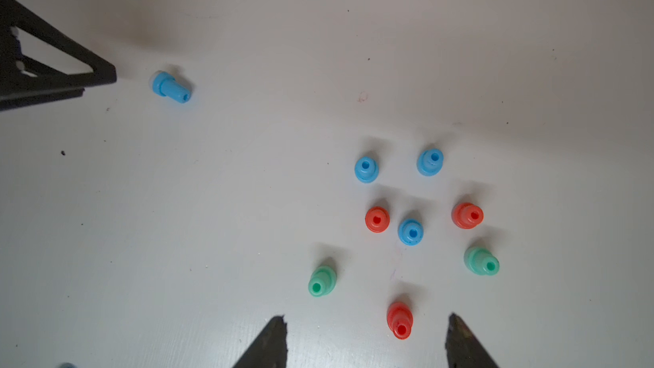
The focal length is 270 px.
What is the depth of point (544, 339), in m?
0.275
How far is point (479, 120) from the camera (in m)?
0.304
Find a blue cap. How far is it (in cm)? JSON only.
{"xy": [431, 160], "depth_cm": 26.5}
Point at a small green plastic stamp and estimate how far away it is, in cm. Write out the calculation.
Location: (322, 284)
Endpoints: (316, 296), (329, 266)
Size in the image = sqrt((329 - 316)**2 + (296 - 266)**2) = 33 px
True size ~ 3.1 cm
Depth = focal length * true size / size in the image = 270 * 3.1 / 33 = 25.4 cm
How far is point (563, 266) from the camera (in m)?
0.283
